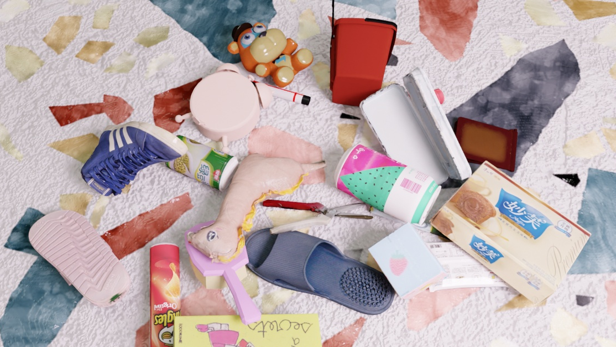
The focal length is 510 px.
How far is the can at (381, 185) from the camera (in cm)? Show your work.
Edge pixels: (338, 163), (432, 206)
Physical span parallel to the image plane ≈ 17.8 cm
Span in pixels = √((432 - 338)² + (206 - 163)²) = 103 px
Depth = focal length × physical span / span in pixels = 510 × 17.8 / 103 = 88.1 cm
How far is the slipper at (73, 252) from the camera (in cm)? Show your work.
Edge pixels: (44, 216), (121, 296)
Physical span parallel to the image plane ≈ 19.0 cm
Span in pixels = √((121 - 44)² + (296 - 216)²) = 111 px
Depth = focal length × physical span / span in pixels = 510 × 19.0 / 111 = 87.3 cm
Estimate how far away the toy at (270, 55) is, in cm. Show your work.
Edge pixels: (233, 29), (297, 72)
Physical span parallel to the image plane ≈ 15.5 cm
Span in pixels = √((297 - 233)² + (72 - 29)²) = 77 px
Depth = focal length × physical span / span in pixels = 510 × 15.5 / 77 = 102.7 cm
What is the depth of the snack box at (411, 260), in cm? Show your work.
Edge pixels: (388, 234), (425, 288)
Physical span parallel to the image plane ≈ 10.4 cm
Span in pixels = √((425 - 388)² + (288 - 234)²) = 65 px
Depth = focal length × physical span / span in pixels = 510 × 10.4 / 65 = 81.6 cm
